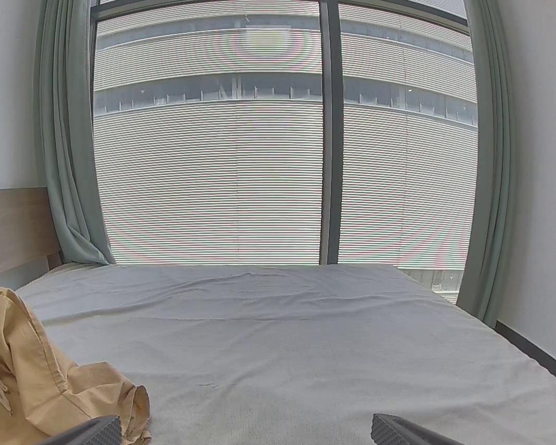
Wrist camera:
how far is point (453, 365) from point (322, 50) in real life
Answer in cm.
about 164.3 centimeters
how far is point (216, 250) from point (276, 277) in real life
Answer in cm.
about 48.7 centimeters
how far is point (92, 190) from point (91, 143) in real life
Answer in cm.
about 25.9 centimeters
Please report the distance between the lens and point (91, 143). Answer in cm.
about 128.4 centimeters
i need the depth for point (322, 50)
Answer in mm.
about 1495 millimeters
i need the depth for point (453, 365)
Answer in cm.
about 52.8 centimeters
